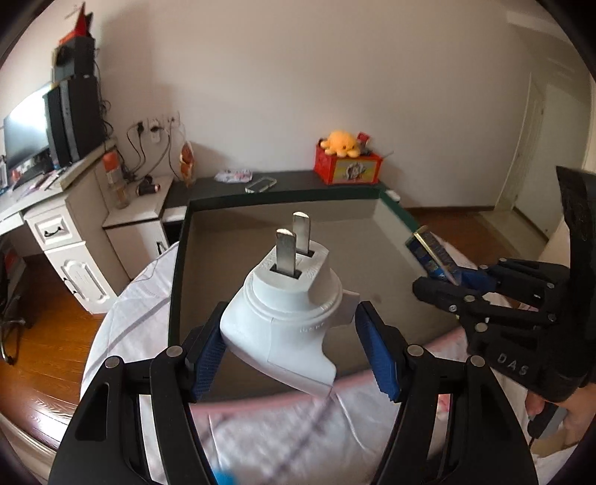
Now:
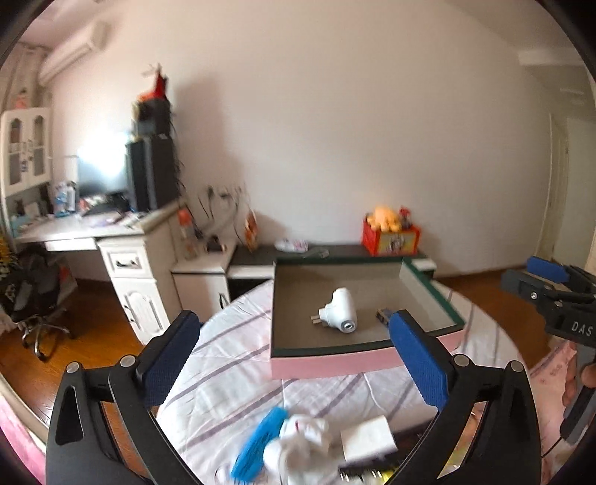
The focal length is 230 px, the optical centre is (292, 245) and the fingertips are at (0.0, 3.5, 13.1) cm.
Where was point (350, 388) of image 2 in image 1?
[318, 425]
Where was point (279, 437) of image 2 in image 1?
out of view
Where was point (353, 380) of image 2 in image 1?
[321, 411]
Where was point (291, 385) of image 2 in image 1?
[224, 428]
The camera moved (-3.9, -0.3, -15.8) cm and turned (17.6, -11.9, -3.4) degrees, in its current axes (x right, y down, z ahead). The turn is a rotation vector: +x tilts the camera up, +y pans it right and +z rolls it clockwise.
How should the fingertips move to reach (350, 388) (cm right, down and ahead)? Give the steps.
In image 1: (318, 425)
Lens distortion: too large to triangulate
Depth by eye ≈ 24.0 cm
Right of the camera ≈ 7.3 cm
Down from the camera ≈ 17.9 cm
Offset = (right, down, depth) − fingertips = (7.3, 17.9, 24.0) − (0.0, 3.5, 13.1) = (7.3, 14.4, 10.9) cm
Would the fingertips close on that exact spot? no
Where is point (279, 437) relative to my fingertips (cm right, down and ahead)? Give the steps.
In image 1: out of view, so can't triangulate
Depth by eye ≈ 17.1 cm
Right of the camera ≈ -1.3 cm
Down from the camera ≈ 19.3 cm
Offset = (right, down, depth) − fingertips = (-1.3, 19.3, 17.1) − (0.0, 3.5, 13.1) = (-1.3, 15.8, 4.0) cm
Would the fingertips close on that exact spot? no
